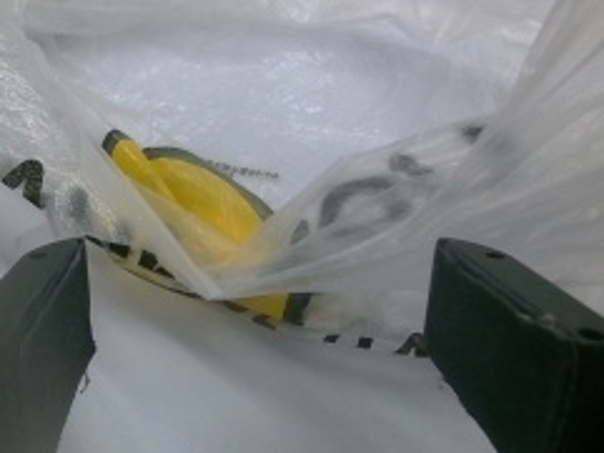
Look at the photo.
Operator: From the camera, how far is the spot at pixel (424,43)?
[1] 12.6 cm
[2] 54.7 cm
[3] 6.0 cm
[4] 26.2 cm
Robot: 4
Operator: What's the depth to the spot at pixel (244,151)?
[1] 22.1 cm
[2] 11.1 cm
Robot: 1
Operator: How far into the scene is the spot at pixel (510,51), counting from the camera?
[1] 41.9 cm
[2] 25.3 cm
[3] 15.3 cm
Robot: 2
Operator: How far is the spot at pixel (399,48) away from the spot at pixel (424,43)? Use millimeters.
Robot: 11 mm
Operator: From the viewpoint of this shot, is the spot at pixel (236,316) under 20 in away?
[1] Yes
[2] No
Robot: 1
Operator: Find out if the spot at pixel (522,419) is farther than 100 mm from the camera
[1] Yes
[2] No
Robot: 2
